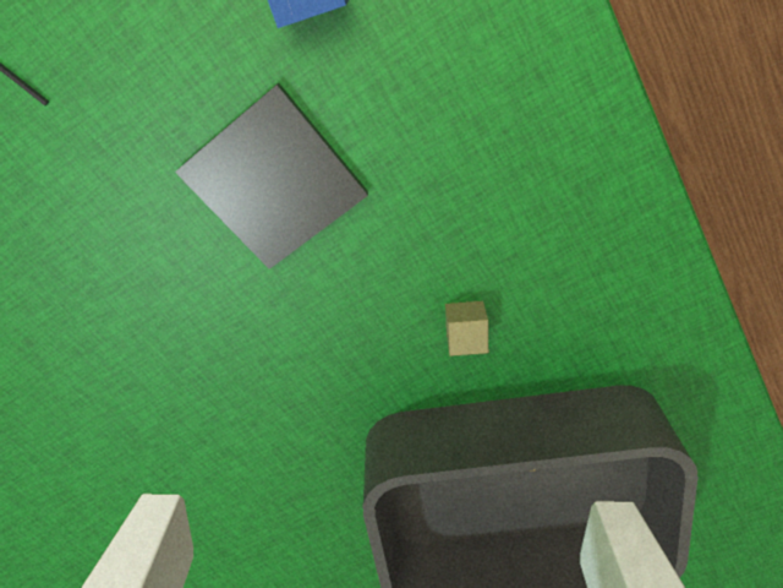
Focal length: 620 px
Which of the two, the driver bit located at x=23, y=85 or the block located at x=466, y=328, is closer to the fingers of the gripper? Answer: The block.
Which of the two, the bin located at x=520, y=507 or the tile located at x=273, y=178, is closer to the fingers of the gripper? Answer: The tile.
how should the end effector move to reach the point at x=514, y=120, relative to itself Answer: 6.3 centimeters right / 1.0 centimeters up / 25.5 centimeters forward.
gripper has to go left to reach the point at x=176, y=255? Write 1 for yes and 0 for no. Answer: 1
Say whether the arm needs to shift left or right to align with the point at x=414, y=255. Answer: Right.
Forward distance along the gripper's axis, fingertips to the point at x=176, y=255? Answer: 25.4 centimeters.
